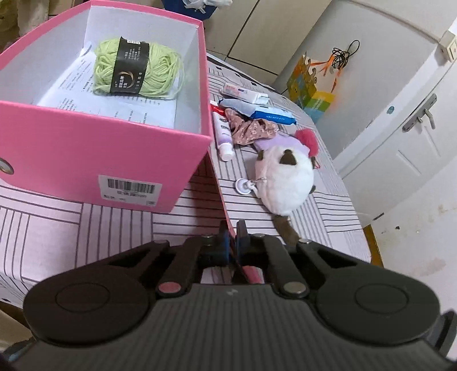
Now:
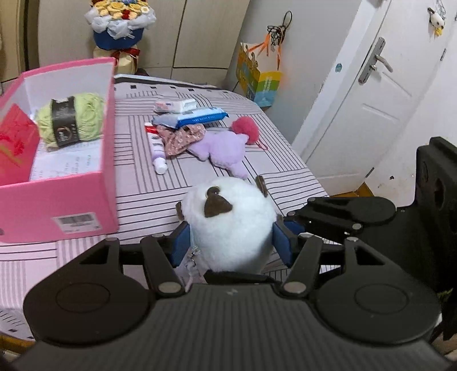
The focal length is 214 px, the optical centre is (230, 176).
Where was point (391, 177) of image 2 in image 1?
[397, 227]
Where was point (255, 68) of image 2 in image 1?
[313, 84]
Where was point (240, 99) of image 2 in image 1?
[297, 109]
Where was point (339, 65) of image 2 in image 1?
[392, 107]
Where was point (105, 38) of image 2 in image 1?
[175, 3]
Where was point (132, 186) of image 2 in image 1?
hidden
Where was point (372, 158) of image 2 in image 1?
[386, 203]
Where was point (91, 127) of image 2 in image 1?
[159, 84]
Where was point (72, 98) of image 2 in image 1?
[146, 44]
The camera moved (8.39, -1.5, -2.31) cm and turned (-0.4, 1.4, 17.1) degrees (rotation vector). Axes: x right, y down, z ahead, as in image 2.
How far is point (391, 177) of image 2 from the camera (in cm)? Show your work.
In image 1: (397, 227)
Lens distortion: too large to triangulate
Depth ≈ 124.4 cm
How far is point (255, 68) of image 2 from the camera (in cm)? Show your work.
In image 1: (313, 84)
Lens distortion: too large to triangulate
Depth ≈ 75.3 cm
